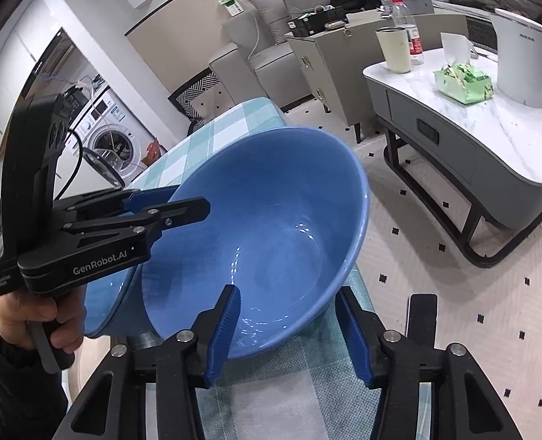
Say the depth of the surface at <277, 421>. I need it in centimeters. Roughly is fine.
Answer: Somewhere near 13 cm.
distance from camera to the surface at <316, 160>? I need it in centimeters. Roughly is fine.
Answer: The surface at <316, 160> sits about 16 cm away.
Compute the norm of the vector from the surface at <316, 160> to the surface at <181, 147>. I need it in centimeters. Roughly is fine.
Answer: My estimate is 47 cm.
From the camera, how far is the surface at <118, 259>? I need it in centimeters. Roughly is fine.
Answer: 10 cm or so.
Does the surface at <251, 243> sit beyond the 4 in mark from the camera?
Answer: Yep
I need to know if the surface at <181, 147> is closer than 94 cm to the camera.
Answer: Yep
